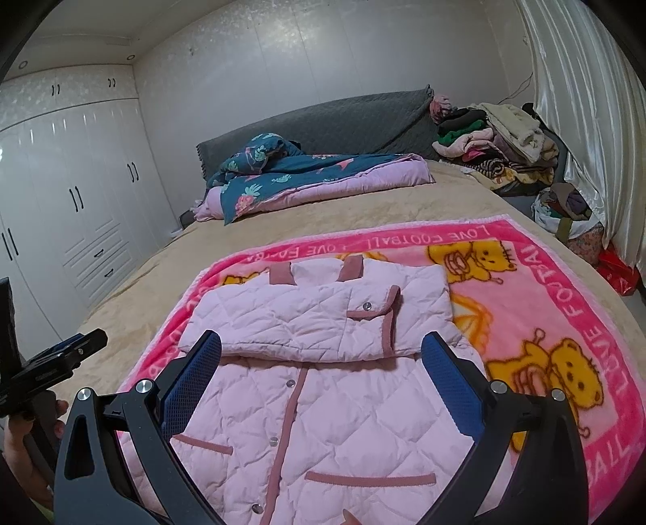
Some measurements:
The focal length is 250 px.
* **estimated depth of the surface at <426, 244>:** 25 inches.
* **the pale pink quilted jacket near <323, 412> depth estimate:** 11 inches.
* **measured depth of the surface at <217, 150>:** 79 inches.
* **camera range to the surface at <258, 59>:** 67 inches.
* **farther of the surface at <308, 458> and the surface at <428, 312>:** The surface at <428, 312>.
